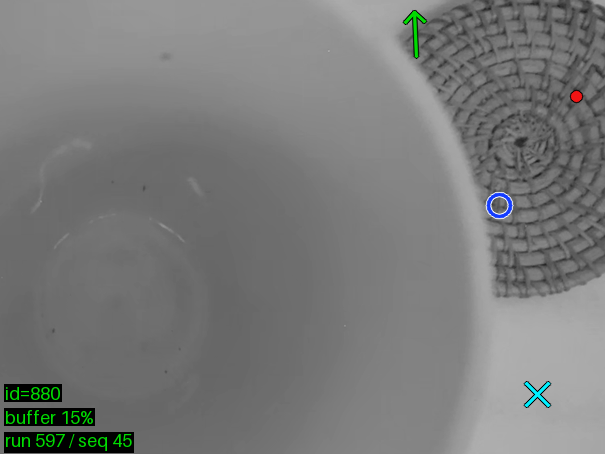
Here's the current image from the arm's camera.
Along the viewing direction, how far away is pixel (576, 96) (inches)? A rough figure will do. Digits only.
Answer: 10
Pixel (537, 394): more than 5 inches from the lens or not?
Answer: yes
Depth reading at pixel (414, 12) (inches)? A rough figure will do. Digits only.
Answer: 10
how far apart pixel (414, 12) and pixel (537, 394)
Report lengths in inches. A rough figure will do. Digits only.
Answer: 6
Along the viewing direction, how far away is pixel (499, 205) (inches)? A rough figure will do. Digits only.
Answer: 9
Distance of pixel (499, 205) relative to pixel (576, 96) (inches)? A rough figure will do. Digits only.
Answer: 2
